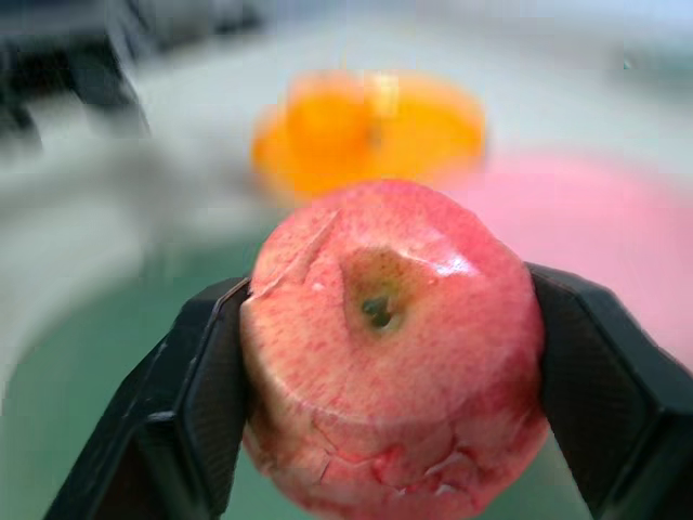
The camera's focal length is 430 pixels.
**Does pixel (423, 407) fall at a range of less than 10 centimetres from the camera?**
Yes

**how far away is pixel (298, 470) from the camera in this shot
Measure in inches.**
The camera is 2.8 inches from pixel (298, 470).

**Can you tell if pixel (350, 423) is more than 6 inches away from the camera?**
No

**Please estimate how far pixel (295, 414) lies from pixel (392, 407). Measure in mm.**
Approximately 16 millimetres.

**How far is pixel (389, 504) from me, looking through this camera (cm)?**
It's 7.0 centimetres away.

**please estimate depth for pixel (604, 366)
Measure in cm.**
That's 6.1 centimetres.

